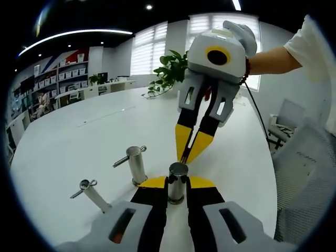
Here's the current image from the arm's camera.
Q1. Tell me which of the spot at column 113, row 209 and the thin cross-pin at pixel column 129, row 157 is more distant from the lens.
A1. The thin cross-pin at pixel column 129, row 157

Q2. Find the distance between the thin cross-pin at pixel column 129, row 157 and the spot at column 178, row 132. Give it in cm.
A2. 6.9 centimeters

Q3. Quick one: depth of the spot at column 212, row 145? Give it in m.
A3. 0.262 meters

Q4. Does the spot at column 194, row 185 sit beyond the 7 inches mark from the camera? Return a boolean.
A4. False

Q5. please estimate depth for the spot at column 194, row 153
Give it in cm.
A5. 13.3 centimeters

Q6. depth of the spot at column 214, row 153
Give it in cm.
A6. 23.4 centimeters

